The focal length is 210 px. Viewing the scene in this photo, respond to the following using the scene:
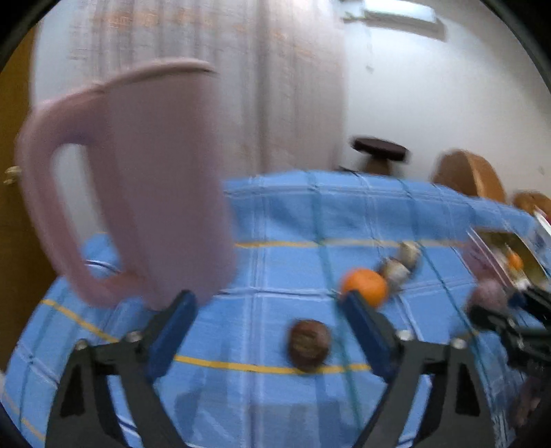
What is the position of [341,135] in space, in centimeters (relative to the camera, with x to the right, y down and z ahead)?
(81.8, -113.9, 212.2)

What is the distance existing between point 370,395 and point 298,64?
65.80 inches

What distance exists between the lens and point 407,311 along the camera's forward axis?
0.17 m

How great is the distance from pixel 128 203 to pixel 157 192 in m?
0.02

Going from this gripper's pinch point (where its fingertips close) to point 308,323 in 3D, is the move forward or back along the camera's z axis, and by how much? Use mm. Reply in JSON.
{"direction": "forward", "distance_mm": 21}

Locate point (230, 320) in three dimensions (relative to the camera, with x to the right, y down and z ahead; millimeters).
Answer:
(-35, 77, 179)

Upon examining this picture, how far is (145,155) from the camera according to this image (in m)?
0.11

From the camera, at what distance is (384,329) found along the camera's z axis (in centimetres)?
7.4

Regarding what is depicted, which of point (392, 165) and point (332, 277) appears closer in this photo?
point (332, 277)

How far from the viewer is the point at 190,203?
15.1cm

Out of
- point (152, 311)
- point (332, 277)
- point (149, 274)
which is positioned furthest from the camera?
point (332, 277)

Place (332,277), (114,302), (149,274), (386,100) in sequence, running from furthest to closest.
(386,100), (332,277), (149,274), (114,302)

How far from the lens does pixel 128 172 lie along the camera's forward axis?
11.0 centimetres

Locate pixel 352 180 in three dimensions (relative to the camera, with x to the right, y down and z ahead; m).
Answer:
(0.123, -0.082, 0.290)

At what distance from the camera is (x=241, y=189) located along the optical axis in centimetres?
29.6

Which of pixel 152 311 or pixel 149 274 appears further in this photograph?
pixel 152 311

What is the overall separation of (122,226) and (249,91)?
1115 mm

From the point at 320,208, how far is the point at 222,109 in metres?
0.91

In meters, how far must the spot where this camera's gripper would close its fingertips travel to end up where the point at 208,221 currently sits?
0.08

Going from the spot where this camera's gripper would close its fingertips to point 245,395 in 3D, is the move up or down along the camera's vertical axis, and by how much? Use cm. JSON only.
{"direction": "down", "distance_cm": 8.3}

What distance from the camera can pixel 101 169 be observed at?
102mm

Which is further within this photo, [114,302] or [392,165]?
[392,165]

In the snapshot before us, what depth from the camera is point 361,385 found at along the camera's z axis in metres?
0.12

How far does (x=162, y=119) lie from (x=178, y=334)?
12.4 centimetres

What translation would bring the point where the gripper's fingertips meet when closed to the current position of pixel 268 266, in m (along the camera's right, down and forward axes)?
(-0.001, 0.001, 0.107)

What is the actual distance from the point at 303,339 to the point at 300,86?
1.59 metres

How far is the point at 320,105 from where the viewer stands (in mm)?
1599
